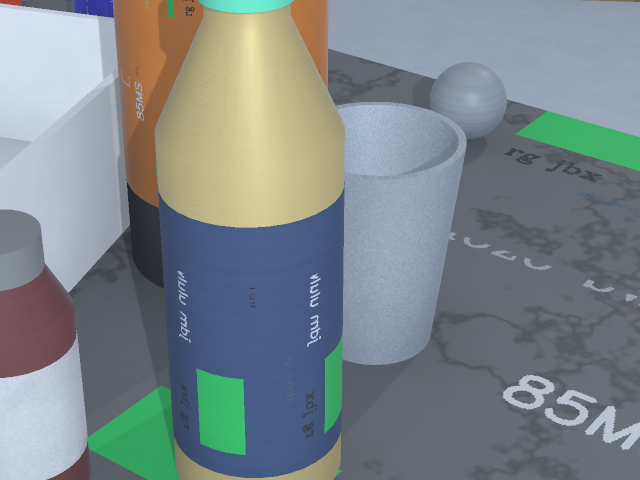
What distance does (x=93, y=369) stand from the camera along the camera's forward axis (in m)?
0.55

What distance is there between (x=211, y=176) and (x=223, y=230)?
18 millimetres

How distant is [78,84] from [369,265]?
0.23 meters

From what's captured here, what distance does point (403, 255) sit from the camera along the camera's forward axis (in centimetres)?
52.1

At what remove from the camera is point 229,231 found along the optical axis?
1.381ft

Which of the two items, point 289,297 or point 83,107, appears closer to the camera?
point 289,297

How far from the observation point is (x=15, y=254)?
43.2cm

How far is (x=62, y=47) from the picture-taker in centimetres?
68.3

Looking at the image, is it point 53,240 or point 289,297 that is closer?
point 289,297

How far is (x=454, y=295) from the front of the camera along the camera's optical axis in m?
0.60

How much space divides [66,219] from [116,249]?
4.9cm

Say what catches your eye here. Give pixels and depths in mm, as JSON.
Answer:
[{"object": "cup", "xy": [395, 225], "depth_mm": 511}]

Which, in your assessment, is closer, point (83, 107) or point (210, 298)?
point (210, 298)

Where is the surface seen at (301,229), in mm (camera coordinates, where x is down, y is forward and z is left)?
(-3, 426, 6)

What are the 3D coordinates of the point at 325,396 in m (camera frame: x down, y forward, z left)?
(0.052, 0.466, -0.002)

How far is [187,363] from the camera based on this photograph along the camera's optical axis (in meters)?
0.46

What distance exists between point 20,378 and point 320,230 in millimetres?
108

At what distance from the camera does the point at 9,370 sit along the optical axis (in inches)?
17.39
